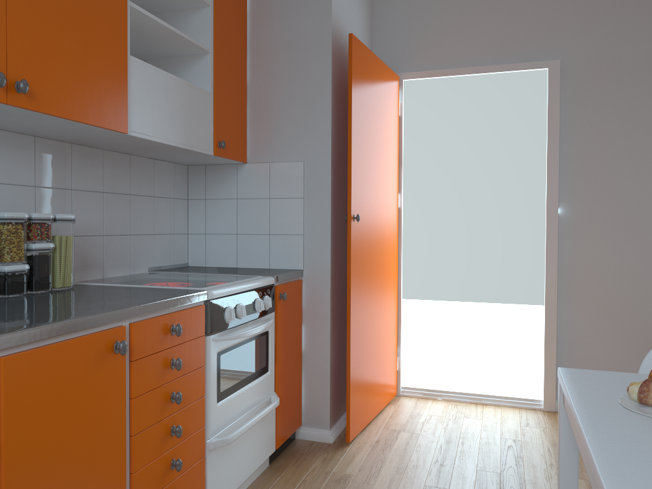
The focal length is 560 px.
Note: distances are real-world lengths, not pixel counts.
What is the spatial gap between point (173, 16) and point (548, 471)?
106 inches

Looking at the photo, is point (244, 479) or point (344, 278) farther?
point (344, 278)

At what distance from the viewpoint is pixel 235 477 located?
2.17 m

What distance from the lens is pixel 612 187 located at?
3223 mm

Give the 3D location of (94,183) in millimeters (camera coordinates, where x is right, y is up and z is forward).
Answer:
(-904, 230, 2379)

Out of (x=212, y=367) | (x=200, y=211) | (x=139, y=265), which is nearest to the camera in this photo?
(x=212, y=367)

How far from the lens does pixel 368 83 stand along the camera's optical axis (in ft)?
9.82

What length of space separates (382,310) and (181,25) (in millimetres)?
1857

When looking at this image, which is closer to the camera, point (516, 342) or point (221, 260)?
point (221, 260)

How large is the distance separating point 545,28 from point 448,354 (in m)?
7.06

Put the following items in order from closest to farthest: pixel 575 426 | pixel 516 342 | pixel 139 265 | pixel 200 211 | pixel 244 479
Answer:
pixel 575 426 → pixel 244 479 → pixel 139 265 → pixel 200 211 → pixel 516 342

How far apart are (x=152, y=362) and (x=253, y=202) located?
56.2 inches

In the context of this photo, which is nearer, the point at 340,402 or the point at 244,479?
the point at 244,479

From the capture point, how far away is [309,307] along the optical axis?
2.87 m

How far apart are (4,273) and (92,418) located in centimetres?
60

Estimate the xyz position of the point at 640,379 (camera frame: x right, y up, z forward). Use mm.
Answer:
(688, -293, 1169)

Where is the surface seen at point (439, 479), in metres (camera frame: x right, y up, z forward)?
(0.56, -1.04, 2.42)

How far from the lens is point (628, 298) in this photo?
10.5ft

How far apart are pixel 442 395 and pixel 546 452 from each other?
874 millimetres

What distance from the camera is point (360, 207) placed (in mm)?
2896

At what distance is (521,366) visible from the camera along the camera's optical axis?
346 inches

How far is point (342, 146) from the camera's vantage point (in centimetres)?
301

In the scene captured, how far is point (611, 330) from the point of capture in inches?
128
